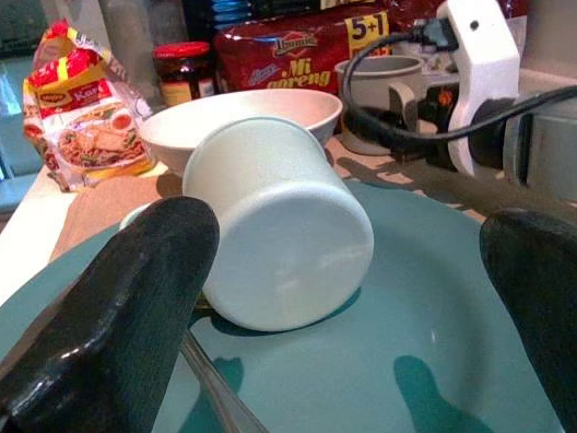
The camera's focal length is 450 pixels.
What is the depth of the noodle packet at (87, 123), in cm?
38.3
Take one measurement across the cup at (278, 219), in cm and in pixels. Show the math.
Physical size ≈ 10.8 cm
Endpoints: (257, 117), (301, 326)
Apparent size = √((301 - 257)² + (326 - 117)²) = 214 px
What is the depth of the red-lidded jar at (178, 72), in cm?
46.7
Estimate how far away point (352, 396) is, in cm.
16.9
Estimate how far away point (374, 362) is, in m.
0.183
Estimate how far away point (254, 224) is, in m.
0.172
